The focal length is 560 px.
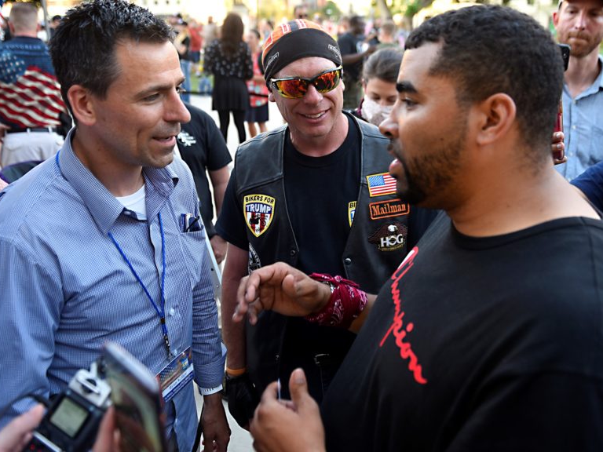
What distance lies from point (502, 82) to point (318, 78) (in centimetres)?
120

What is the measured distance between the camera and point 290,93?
2325 millimetres

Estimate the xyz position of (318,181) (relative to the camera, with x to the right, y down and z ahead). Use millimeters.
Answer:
(70, -183, 2304)

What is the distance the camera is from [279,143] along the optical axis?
239 cm

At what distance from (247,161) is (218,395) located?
0.99m

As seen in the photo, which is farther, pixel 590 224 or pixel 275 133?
pixel 275 133

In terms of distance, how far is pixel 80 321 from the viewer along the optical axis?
1.73 metres

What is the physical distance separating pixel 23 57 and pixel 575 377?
5.65 meters

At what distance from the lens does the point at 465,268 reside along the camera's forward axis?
48.7 inches

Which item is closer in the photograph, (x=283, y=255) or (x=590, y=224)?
(x=590, y=224)

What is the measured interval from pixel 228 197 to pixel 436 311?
140cm

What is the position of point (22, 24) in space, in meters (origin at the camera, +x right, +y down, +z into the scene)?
(-2.69, -1.94, 5.45)

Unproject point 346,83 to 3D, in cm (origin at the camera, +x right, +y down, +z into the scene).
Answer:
(72, -227, 886)

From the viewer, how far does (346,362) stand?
1559mm

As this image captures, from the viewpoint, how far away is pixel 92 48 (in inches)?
69.7

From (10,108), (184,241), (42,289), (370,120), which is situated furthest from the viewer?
(10,108)

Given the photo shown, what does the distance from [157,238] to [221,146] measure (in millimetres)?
2310

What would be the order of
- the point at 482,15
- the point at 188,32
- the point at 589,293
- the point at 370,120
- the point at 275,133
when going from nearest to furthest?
the point at 589,293, the point at 482,15, the point at 275,133, the point at 370,120, the point at 188,32

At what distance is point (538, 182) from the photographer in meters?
1.24

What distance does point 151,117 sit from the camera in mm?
1846

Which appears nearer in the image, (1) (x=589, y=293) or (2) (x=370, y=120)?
(1) (x=589, y=293)

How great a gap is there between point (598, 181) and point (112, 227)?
6.69ft

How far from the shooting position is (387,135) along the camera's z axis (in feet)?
4.79
